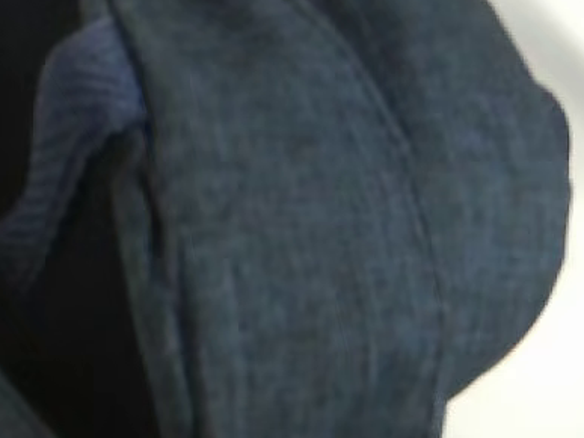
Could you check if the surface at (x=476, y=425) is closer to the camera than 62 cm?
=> yes
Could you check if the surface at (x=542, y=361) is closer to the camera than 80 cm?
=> yes
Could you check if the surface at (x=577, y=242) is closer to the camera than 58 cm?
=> yes
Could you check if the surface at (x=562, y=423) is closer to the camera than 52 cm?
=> yes
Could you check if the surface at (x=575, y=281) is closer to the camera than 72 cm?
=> yes
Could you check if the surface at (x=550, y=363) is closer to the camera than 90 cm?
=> yes
